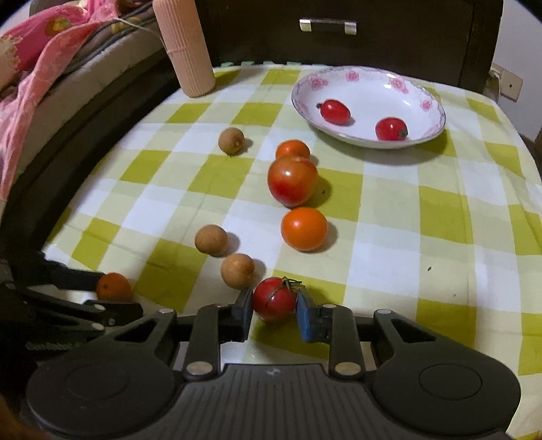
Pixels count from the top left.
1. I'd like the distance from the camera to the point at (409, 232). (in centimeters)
19.0 centimeters
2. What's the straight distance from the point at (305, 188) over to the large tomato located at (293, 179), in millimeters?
11 millimeters
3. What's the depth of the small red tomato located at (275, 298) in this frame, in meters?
0.133 meters
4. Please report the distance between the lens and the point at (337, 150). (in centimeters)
25.0 centimeters
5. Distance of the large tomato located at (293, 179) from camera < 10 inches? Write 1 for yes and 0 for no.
1
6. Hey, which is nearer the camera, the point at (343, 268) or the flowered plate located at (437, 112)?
the point at (343, 268)
